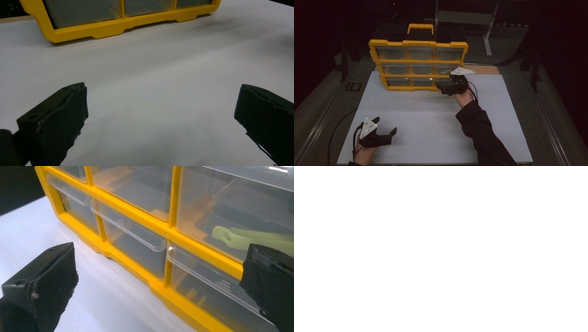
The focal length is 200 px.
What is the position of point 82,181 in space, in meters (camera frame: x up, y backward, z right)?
(0.084, -0.242, -0.081)

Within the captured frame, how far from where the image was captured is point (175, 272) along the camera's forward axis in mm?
217

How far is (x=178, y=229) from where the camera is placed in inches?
6.81

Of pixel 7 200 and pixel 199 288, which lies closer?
pixel 199 288

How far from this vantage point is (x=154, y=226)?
0.627ft

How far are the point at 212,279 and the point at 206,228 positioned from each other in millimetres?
45

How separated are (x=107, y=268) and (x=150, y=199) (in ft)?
0.508

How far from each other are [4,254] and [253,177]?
0.370m

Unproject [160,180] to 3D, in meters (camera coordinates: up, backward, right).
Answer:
(0.055, -0.157, 0.011)

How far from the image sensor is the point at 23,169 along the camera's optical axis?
0.399 meters

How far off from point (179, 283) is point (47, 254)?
0.543ft

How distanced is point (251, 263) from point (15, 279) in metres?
0.095

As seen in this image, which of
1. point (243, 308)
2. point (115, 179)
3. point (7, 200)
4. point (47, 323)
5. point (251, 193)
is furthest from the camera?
point (7, 200)

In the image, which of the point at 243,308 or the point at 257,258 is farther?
the point at 243,308

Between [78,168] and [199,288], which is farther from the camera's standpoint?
[78,168]

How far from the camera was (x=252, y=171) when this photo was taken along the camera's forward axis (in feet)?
0.337

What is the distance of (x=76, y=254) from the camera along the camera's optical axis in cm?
31.9

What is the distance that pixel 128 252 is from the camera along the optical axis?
0.887 ft

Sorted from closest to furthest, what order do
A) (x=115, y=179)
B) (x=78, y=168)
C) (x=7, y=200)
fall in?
(x=115, y=179), (x=78, y=168), (x=7, y=200)

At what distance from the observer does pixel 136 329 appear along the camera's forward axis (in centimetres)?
23.6

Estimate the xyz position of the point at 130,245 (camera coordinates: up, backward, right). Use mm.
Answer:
(4, -255, -21)

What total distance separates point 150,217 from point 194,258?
57 millimetres

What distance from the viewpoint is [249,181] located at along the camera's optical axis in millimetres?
111
